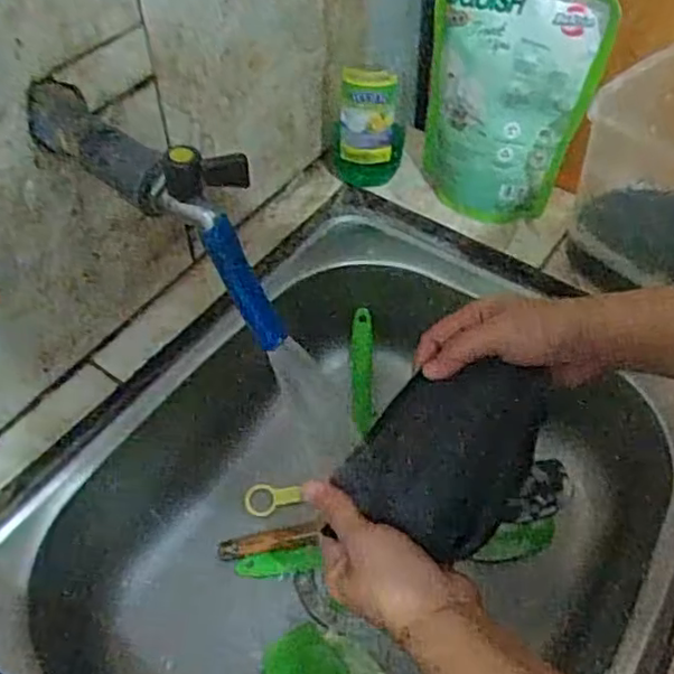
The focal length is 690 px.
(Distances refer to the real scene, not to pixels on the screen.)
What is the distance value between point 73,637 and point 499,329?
387 mm

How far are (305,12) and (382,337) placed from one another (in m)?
0.295

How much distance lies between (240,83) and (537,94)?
0.225 meters

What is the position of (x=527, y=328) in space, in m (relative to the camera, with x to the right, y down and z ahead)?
(0.118, -0.005, 0.426)

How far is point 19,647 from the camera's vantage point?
0.425m

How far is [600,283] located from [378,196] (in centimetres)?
21.3

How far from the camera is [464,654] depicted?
1.095 ft

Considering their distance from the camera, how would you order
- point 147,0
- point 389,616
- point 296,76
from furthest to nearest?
point 296,76
point 147,0
point 389,616

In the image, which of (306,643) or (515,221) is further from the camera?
(515,221)

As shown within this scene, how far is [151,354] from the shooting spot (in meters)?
0.531

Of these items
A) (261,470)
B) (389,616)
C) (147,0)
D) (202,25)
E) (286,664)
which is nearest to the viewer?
(389,616)

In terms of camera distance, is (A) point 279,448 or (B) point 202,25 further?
(A) point 279,448

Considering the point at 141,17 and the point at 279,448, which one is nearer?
the point at 141,17

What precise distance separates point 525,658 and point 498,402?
164mm

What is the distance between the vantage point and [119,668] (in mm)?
514

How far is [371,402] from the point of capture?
2.189 ft

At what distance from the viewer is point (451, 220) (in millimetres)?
620

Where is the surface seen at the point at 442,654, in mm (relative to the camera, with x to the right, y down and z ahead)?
(52, 156, 338)

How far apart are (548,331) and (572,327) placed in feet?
0.048

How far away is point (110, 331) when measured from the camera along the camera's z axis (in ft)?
1.720

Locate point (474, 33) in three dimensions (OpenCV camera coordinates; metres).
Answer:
(0.104, -0.230, 0.521)

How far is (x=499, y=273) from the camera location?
598mm

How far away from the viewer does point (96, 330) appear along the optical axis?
0.512 meters
